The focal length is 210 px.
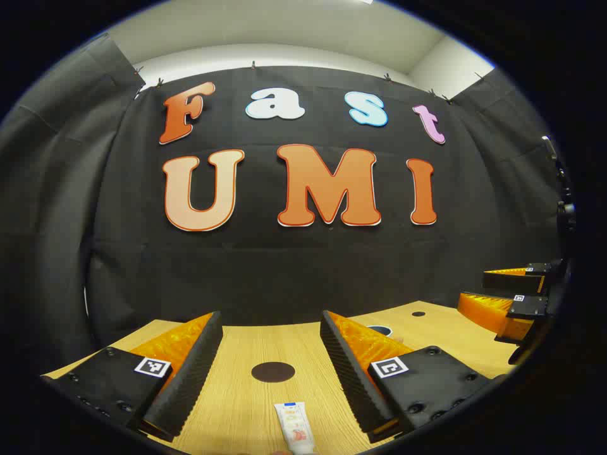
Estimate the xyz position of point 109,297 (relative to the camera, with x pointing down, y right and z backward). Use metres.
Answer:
(0.340, -0.790, -0.494)

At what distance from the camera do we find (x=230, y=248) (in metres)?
0.636

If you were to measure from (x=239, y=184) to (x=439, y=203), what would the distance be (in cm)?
87.1

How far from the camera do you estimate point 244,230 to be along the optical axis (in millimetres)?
646

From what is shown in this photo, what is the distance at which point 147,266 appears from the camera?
57.2cm

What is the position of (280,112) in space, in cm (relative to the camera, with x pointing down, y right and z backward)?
(-54.1, -7.6, -71.3)

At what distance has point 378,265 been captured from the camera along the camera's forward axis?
735 mm

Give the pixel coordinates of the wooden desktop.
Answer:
[247, 404]

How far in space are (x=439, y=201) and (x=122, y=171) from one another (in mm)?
1412

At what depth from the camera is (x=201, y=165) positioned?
0.633m

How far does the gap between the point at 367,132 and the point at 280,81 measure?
49.4 centimetres

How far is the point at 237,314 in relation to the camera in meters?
0.630

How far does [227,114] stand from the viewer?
0.666 m

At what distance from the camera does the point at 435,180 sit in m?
0.797

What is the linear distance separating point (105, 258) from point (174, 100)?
87.8 centimetres
